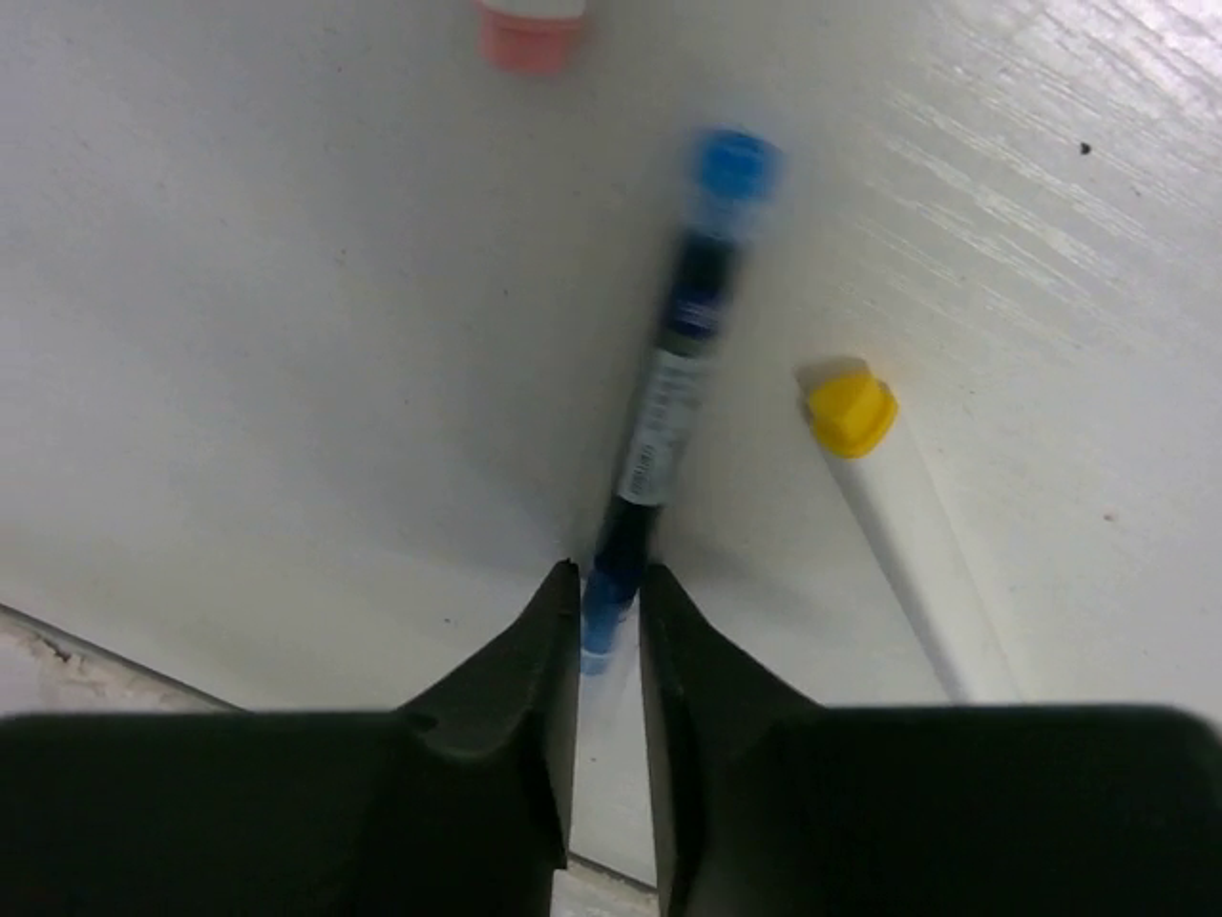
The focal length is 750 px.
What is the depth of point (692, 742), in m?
0.067
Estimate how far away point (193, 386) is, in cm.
13.9
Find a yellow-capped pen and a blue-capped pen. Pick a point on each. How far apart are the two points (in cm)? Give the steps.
Yellow-capped pen: pixel (850, 409), depth: about 10.6 cm
Blue-capped pen: pixel (678, 365), depth: about 11.3 cm
Difference in the image plane: about 2.5 cm
Depth difference = 11.3 - 10.6 = 0.7 cm
Straight-line distance = sqrt(difference in the image plane^2 + depth difference^2) = sqrt(2.5^2 + 0.7^2) = 2.6 cm
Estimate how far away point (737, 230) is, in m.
0.099
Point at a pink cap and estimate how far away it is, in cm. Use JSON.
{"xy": [531, 29], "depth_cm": 8.7}
